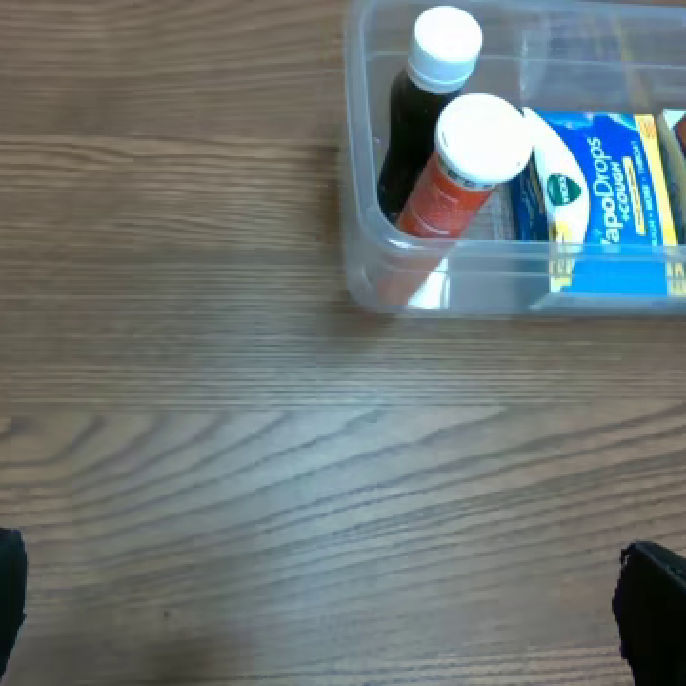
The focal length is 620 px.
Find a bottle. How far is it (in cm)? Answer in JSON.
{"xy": [483, 136], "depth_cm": 21.2}
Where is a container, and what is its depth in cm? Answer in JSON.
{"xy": [576, 56], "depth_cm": 31.4}
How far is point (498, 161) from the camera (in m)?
0.210
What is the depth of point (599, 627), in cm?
30.5
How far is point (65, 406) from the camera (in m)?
0.304
